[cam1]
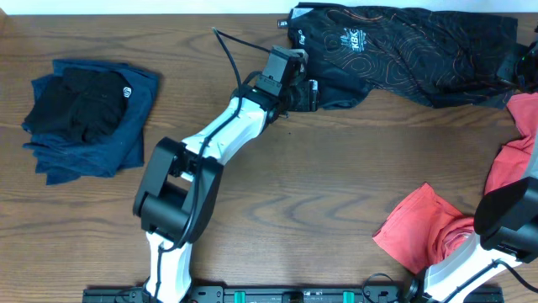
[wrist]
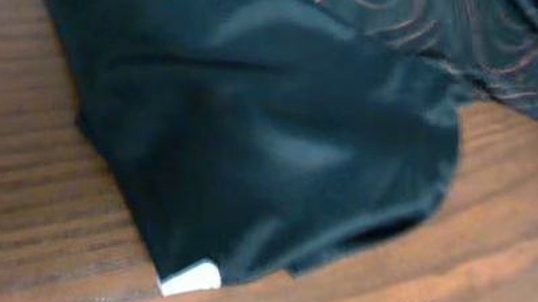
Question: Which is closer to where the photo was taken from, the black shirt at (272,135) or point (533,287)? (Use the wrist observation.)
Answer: black shirt at (272,135)

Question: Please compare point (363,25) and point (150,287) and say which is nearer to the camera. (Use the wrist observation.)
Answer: point (150,287)

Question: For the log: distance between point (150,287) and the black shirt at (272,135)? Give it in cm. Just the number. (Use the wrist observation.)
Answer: 7.8

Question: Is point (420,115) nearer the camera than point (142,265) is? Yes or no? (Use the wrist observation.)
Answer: No.

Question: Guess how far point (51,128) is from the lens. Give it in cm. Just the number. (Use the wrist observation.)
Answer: 15.5

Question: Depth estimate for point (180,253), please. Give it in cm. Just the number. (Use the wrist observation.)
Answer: 15.7

